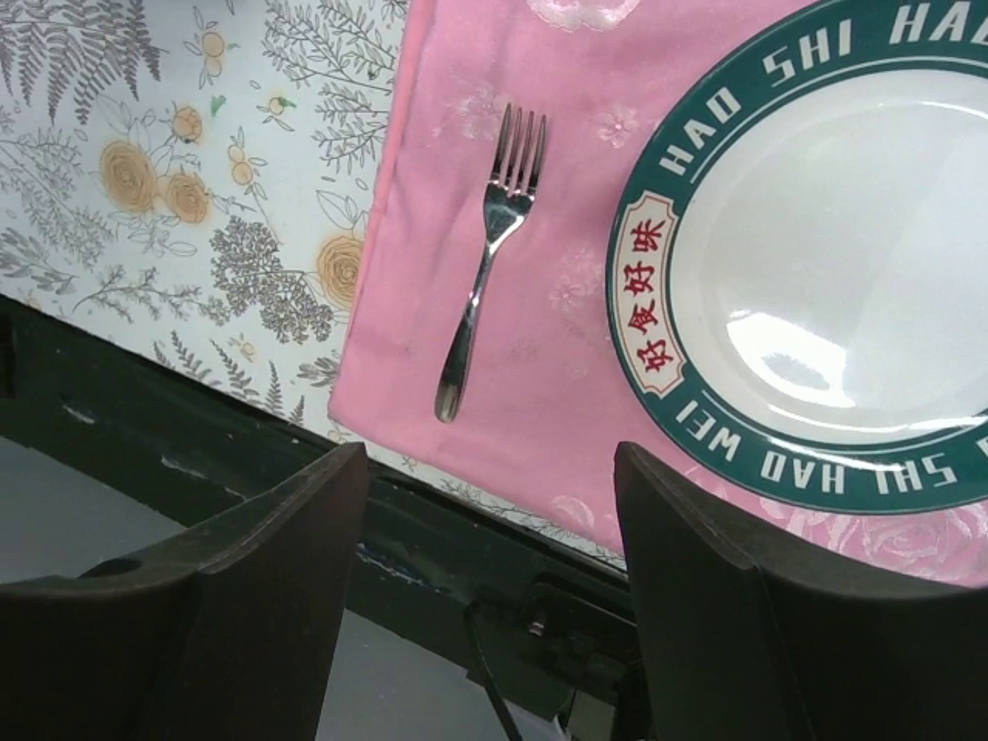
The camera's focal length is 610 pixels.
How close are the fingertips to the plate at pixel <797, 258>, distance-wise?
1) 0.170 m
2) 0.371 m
1
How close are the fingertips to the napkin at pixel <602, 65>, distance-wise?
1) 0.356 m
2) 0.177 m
2
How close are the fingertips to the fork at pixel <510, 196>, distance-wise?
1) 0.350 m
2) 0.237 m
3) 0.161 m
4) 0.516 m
3
